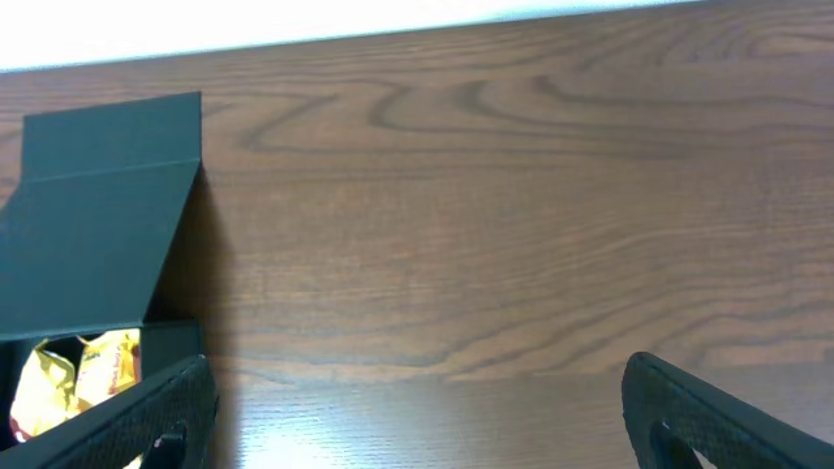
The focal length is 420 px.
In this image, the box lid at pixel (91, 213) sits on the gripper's left.
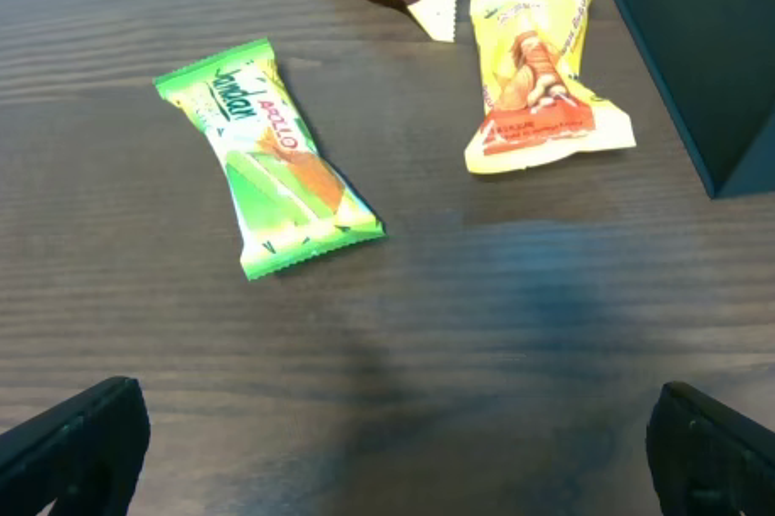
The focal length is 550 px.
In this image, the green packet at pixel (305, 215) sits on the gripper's left.
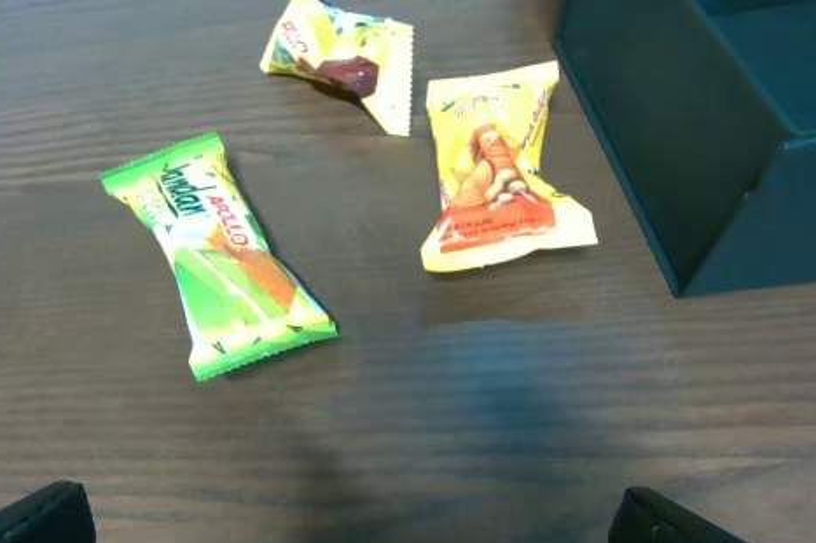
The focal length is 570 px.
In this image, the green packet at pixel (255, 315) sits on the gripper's left.
